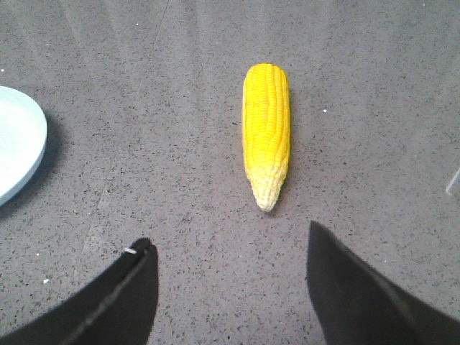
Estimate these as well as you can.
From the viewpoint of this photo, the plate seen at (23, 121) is 39.6 cm away.
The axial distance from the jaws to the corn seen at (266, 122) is 22.8 cm.
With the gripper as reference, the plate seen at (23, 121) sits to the left.
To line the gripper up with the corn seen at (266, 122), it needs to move 3.2 cm to the right.
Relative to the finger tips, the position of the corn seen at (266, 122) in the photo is higher.
